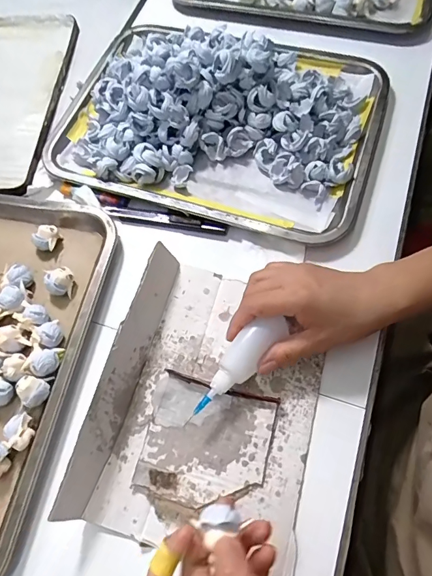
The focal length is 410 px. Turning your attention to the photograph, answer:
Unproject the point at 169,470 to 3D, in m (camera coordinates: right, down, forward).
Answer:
(-0.037, 0.147, 0.325)

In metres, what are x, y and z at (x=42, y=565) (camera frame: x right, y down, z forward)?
(-0.135, 0.217, 0.316)

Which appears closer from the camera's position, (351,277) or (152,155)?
(351,277)

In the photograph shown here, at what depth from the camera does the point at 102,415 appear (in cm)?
31.8

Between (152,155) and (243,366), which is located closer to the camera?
(243,366)

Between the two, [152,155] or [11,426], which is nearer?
[11,426]

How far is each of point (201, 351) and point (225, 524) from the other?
15.7 cm

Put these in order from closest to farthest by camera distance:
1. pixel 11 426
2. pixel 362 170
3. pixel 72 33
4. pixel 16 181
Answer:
pixel 11 426 → pixel 362 170 → pixel 16 181 → pixel 72 33

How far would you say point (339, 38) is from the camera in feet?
1.506

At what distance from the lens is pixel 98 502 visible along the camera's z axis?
31.9 cm

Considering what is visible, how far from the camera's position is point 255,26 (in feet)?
1.606

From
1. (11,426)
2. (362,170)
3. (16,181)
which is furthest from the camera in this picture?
(16,181)

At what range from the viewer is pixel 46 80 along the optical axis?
1.648ft

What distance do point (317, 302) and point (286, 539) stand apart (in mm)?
179

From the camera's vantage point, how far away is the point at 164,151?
0.434 m

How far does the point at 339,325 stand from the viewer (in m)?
0.315

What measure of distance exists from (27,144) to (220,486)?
1.374ft

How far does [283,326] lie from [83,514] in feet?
0.705

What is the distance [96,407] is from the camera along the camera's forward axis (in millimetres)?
311

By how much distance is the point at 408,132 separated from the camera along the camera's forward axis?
1.671ft

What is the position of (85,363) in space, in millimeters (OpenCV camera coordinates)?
(-121, 70, 374)

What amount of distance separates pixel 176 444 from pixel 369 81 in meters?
0.414

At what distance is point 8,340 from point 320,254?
0.297 metres
